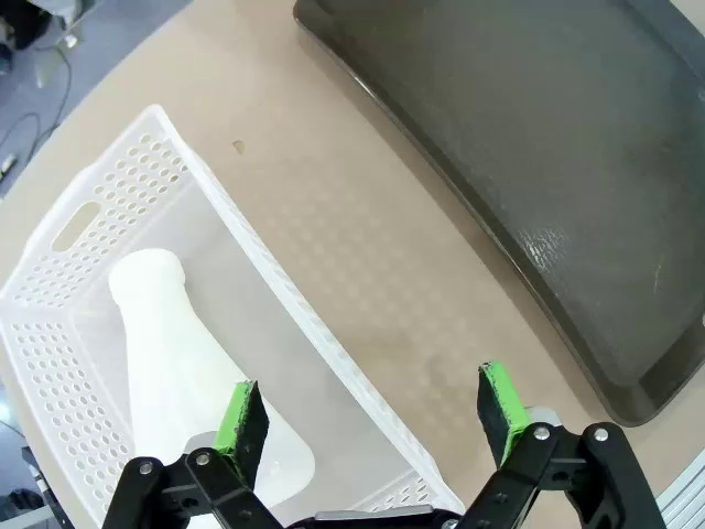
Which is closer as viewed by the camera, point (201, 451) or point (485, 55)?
point (201, 451)

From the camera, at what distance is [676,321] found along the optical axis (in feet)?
0.706

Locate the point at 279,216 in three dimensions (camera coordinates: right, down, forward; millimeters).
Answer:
(-49, -36, 264)

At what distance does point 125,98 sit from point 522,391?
0.402 meters

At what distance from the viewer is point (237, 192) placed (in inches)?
10.66

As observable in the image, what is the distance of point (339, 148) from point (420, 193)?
2.49 inches

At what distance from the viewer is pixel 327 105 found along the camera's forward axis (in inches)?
10.63

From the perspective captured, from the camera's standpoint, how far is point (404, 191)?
25.4 cm

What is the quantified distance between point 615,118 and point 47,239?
413mm

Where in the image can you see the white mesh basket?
[122, 187]

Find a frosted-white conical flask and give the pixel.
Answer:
(177, 353)

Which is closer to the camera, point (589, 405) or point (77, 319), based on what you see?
point (589, 405)

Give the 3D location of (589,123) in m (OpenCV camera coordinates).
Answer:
(0.171, -0.105, 0.239)

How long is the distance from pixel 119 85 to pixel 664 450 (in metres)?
0.558

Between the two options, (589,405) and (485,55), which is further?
(485,55)

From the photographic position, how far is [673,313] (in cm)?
21.6

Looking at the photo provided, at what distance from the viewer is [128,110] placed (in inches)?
11.85

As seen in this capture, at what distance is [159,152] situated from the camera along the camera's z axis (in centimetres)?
23.4

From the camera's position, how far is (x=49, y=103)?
1.435m
